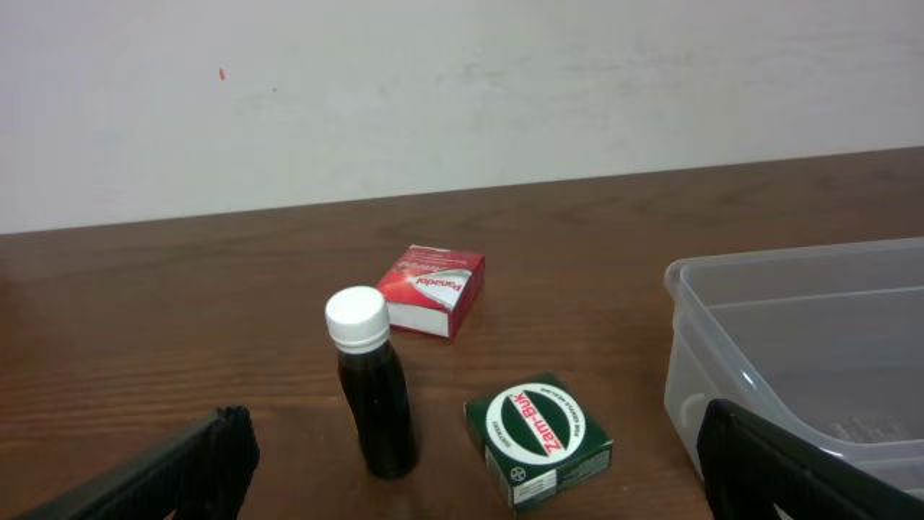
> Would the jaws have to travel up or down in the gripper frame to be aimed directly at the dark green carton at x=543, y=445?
Down.
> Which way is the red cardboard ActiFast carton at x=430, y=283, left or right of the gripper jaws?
Left.
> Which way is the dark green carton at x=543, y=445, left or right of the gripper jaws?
Right.
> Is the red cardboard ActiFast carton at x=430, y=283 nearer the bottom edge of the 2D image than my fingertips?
Nope.
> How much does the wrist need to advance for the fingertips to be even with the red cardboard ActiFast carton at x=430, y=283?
0.259 meters.
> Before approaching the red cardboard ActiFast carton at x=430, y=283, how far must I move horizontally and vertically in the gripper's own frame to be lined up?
Left 0.028 meters, down 0.110 meters.
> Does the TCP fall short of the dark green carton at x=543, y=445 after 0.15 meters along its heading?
Nope.
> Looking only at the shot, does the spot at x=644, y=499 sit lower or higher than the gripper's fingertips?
Lower.
